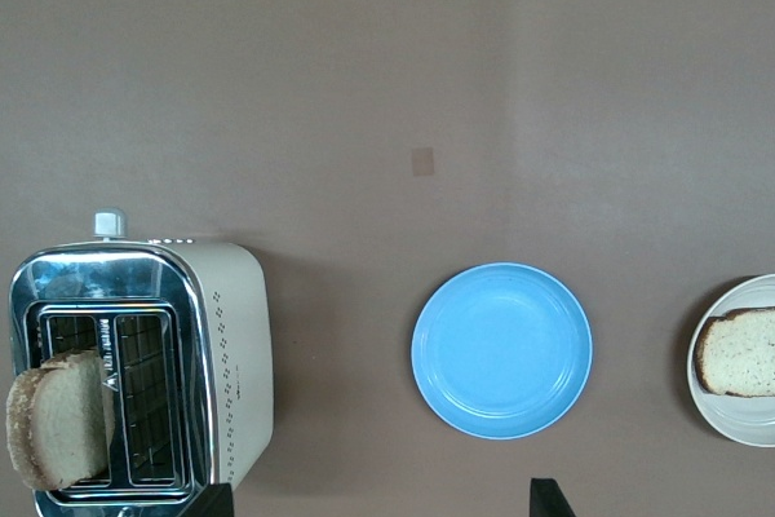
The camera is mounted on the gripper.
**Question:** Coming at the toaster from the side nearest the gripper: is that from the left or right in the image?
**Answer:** right

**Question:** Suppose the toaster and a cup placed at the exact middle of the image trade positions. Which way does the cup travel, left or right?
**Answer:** left

